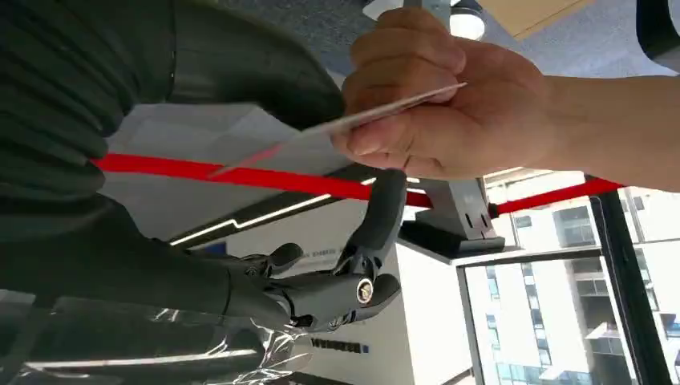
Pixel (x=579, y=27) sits 1.71 metres from the camera.
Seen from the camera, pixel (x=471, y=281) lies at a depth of 3.56 metres.
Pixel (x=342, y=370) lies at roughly 3.22 metres from the camera.
